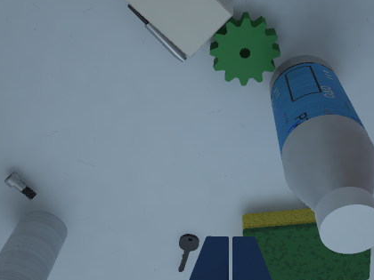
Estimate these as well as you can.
Taking depth into account, what's the distance between the bolt at (20,185) and the block at (175,5)? -> 21.8 centimetres
The block at (175,5) or the sponge at (301,250), which one's closer? -> The block
What's the z-distance of the point at (271,123) from the camera? -> 35.2 centimetres
How far are the gear at (245,58) and the sponge at (301,250) from each other? -> 18.3 centimetres
Between the gear at (245,58) and the key at (188,246), what's closest to the camera? -> The gear
how far between the plug at (160,37) and the bottle at (327,154) -> 15.7 centimetres
i need the depth for the point at (108,222) -> 42.2 centimetres
